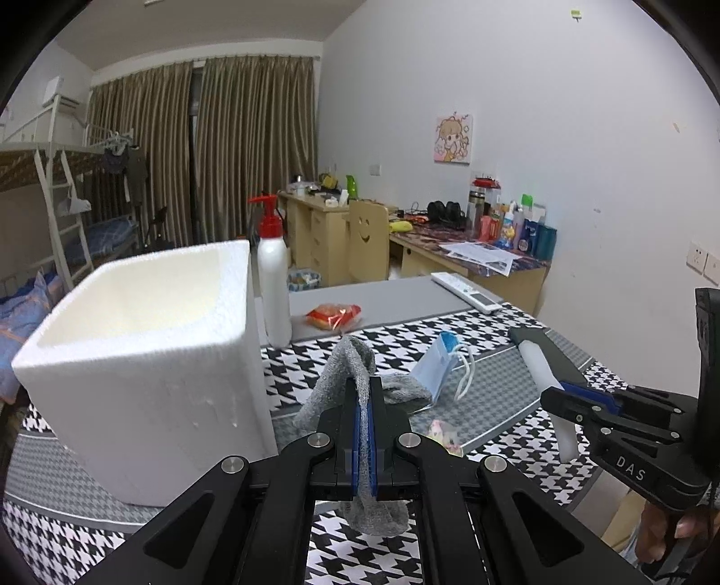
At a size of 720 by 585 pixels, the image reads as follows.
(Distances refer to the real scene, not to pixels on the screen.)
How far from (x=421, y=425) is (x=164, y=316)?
0.289m

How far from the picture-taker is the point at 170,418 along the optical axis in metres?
0.111

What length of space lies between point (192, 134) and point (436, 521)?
13.599 feet

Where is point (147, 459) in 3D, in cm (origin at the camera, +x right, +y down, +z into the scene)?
(-13.6, 9.2, 11.7)

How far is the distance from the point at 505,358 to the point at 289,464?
39.0 centimetres

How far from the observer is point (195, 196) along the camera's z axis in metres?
2.918

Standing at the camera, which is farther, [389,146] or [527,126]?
[389,146]

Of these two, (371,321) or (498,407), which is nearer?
(498,407)

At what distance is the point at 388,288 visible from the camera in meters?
0.575

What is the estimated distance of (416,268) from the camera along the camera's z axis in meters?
1.013

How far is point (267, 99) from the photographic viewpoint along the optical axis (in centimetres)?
266.5

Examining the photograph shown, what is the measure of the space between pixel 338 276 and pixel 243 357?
1.913m

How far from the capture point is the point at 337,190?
282.3cm

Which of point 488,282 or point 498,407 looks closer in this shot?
point 498,407

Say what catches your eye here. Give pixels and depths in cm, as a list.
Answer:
- grey sock [349, 374]: 12.0 cm
- houndstooth worktop [486, 324]: 46.5 cm
- open white foam box [149, 360]: 9.4 cm

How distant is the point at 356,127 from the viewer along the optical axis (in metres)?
2.272

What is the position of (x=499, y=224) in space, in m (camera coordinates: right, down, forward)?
(0.616, -0.400, 1.094)

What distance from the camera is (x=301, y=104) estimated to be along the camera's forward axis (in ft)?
9.494
